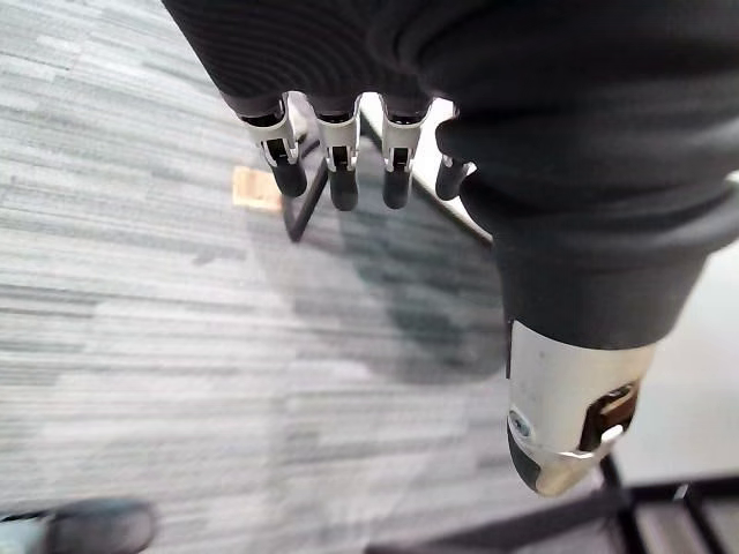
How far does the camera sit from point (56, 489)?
0.42m

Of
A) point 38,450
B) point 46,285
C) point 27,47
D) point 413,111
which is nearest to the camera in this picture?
point 413,111

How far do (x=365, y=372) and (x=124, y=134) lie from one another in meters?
0.67

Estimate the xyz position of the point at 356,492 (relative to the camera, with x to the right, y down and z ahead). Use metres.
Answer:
(-0.037, 0.315, 0.541)

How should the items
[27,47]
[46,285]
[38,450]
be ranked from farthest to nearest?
1. [27,47]
2. [46,285]
3. [38,450]

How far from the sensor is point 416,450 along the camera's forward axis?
61.3 cm

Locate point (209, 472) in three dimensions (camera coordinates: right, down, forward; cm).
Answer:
(-23.6, 25.6, 48.6)

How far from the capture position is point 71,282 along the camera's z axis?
543mm

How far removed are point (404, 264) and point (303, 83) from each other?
29.67 inches

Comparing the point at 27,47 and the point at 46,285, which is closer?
the point at 46,285

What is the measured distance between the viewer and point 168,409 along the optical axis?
0.51m

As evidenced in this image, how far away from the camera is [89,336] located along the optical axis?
0.52 m

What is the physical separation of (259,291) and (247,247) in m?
0.10

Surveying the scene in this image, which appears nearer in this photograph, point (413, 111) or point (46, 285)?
point (413, 111)

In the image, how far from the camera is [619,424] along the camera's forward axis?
9.9cm

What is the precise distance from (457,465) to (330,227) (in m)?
0.55

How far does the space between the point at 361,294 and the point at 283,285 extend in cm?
16.3

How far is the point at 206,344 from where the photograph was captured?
1.877 feet

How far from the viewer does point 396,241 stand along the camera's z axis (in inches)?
34.24

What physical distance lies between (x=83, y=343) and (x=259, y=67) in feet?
1.97

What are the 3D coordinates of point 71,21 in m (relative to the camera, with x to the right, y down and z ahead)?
(-0.711, -0.613, 0.790)

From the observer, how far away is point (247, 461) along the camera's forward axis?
51.0 centimetres
